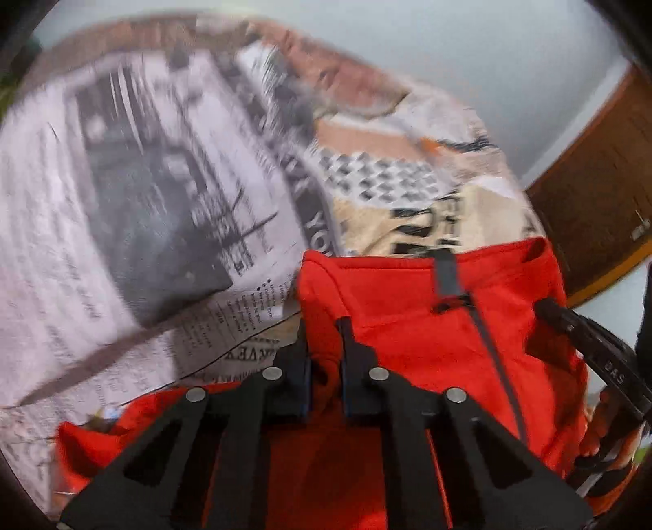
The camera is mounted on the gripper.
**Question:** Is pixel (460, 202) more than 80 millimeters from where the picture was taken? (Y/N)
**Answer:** Y

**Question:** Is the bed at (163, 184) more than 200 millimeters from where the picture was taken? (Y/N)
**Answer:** N

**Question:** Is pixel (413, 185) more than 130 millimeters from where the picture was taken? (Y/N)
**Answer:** Y

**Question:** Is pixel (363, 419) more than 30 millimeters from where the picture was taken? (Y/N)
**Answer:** Y

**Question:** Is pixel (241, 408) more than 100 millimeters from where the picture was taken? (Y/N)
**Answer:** N

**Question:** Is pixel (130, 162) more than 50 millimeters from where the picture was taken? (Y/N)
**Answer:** Y

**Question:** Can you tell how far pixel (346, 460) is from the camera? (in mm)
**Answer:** 84

